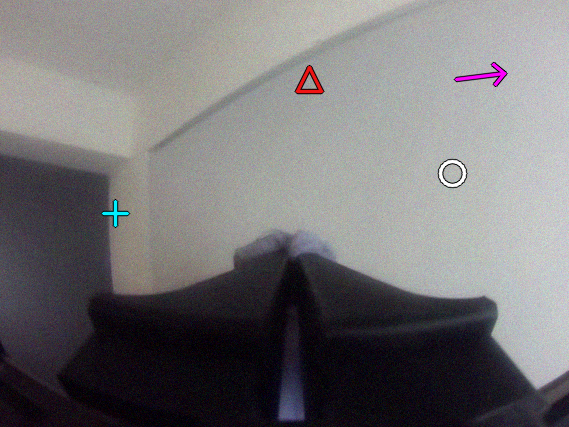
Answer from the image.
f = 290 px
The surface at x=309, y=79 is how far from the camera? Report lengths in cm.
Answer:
70.0 cm.
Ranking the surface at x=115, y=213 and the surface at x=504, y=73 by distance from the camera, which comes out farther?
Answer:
The surface at x=115, y=213.
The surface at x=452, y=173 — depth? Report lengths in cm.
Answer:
49.7 cm.
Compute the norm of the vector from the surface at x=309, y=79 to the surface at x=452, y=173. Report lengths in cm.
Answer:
43.9 cm.
